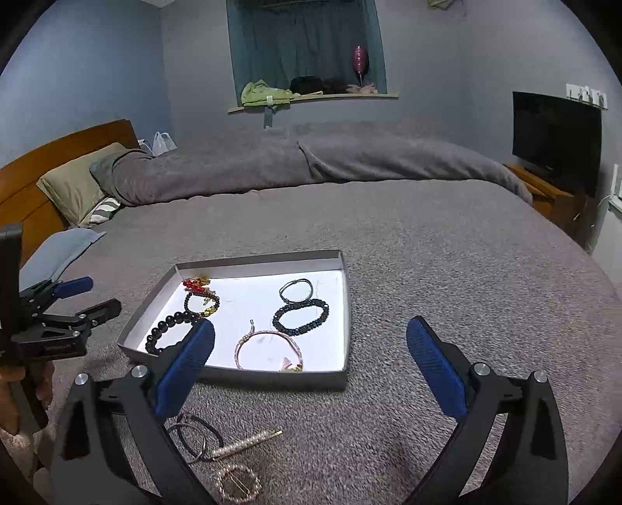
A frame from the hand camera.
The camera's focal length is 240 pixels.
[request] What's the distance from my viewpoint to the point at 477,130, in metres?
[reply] about 1.509 metres
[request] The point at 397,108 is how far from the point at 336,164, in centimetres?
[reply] about 178.2 centimetres
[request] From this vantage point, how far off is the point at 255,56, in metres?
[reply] about 1.885 metres
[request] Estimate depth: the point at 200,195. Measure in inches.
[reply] about 31.4 inches
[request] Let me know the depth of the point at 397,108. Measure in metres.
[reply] about 1.853 metres
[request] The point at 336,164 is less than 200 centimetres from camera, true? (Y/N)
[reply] Y
